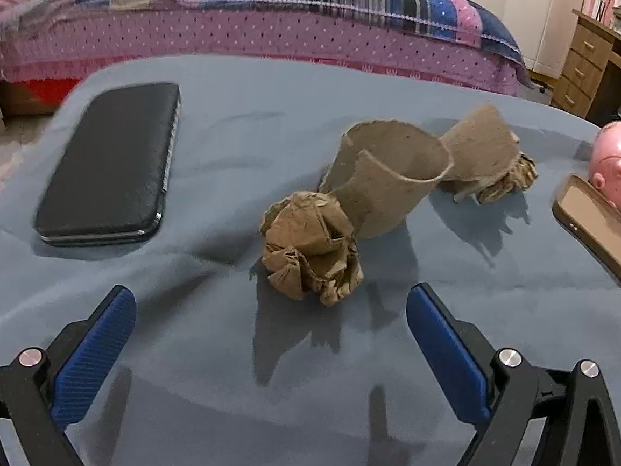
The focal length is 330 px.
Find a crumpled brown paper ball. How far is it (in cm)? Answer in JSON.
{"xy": [312, 254], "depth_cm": 13.3}
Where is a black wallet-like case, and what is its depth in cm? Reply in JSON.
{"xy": [113, 166], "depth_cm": 18.8}
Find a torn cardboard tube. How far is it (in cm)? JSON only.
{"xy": [388, 182], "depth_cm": 13.2}
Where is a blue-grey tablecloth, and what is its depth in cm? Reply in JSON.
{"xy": [216, 392], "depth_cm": 11.3}
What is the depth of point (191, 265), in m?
0.149
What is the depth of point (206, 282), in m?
0.148
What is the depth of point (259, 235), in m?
0.168
